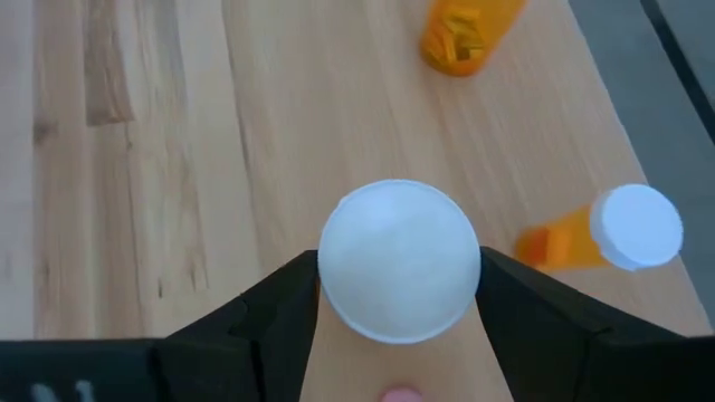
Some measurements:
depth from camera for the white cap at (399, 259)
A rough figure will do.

approximately 10cm

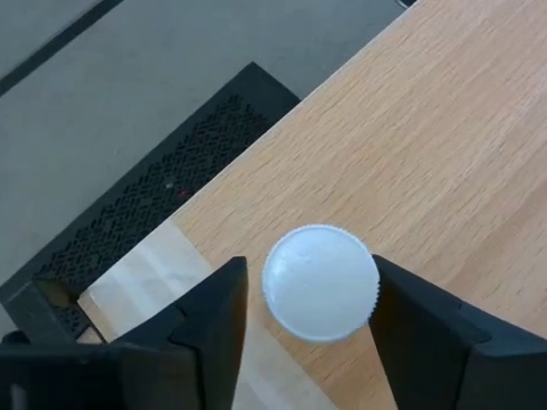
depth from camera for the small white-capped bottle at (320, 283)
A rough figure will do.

approximately 8cm

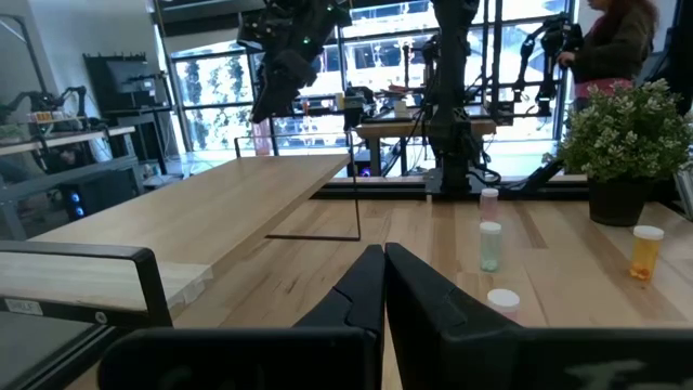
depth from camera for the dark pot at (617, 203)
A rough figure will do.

approximately 54cm

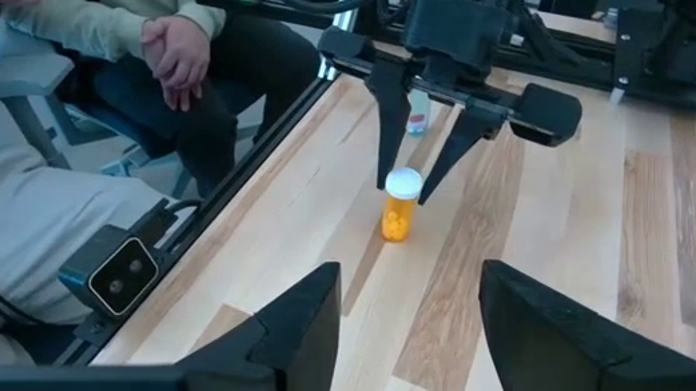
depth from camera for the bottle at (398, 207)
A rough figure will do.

approximately 32cm

